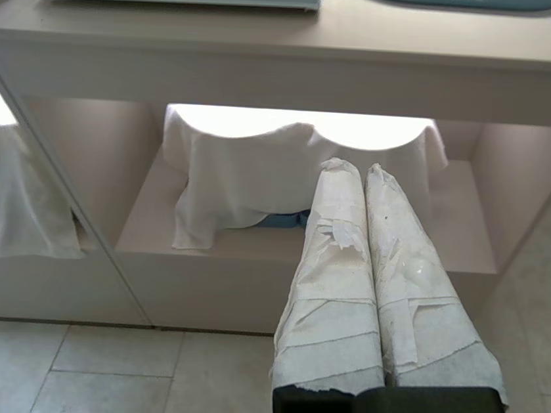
Out of the surface at column 308, row 60 and the surface at column 28, row 251, which is closer in?
(1) the surface at column 28, row 251
(2) the surface at column 308, row 60
Answer:
2
Out of the surface at column 132, row 358 and the surface at column 326, row 103, which is closer in?
(1) the surface at column 132, row 358
(2) the surface at column 326, row 103
Answer:
2
Out of the surface at column 120, row 71 and the surface at column 498, row 163, which is closer in?
(1) the surface at column 120, row 71
(2) the surface at column 498, row 163
Answer:
1
